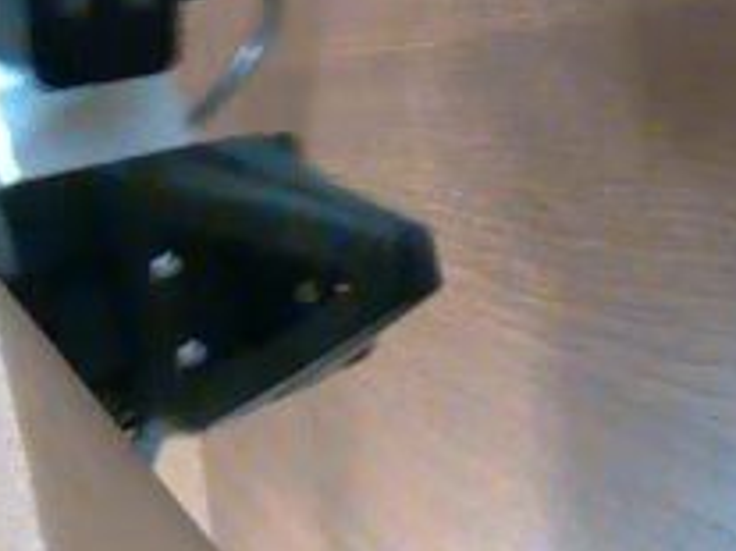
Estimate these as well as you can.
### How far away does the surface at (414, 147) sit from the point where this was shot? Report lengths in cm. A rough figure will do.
46 cm

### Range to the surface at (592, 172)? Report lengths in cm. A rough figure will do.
33 cm

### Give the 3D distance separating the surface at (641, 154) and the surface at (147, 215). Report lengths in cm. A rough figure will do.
13 cm

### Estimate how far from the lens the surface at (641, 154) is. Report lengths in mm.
305 mm

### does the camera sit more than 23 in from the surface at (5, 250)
No

